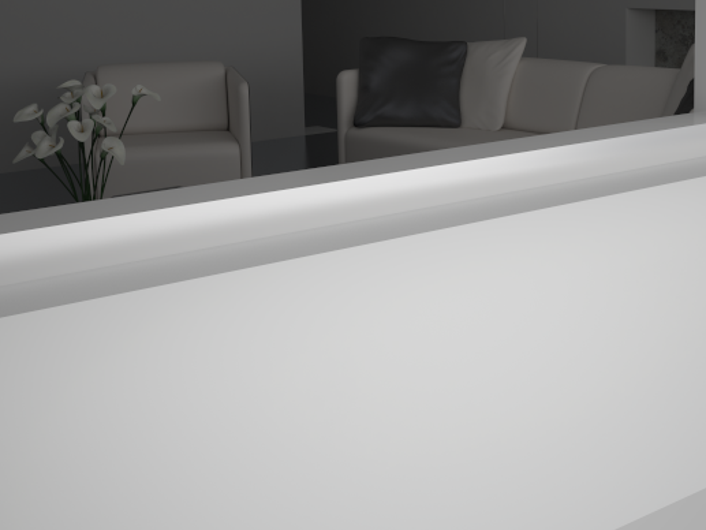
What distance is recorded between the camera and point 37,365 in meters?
1.82

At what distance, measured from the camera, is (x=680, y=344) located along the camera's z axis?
2675mm

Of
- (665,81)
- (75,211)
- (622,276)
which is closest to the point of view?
(75,211)

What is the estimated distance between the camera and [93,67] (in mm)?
7414

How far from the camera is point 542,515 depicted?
8.23 ft

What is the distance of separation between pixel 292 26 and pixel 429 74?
2407 millimetres

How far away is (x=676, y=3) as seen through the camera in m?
7.21

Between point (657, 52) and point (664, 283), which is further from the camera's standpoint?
point (657, 52)

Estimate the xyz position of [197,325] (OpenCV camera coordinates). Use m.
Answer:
(-0.24, 0.09, 1.96)

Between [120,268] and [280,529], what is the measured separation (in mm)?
794

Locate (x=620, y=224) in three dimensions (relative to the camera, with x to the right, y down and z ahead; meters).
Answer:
(0.56, -0.08, 2.49)

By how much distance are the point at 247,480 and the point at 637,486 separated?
1.00 metres

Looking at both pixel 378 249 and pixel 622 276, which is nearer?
pixel 378 249

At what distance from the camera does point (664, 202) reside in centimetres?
256

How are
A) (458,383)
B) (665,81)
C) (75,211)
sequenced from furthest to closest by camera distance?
(665,81) > (458,383) > (75,211)

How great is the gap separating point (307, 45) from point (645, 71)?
5.80 metres

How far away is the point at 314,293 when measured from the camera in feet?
6.81

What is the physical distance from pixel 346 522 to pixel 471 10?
7.07 meters

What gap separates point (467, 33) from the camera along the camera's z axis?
8901 millimetres

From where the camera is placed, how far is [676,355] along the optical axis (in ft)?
8.77

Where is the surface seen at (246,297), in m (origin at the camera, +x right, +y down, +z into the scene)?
(-0.17, 0.05, 2.00)

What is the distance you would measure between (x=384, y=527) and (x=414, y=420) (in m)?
0.20

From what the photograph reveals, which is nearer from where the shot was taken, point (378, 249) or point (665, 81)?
point (378, 249)
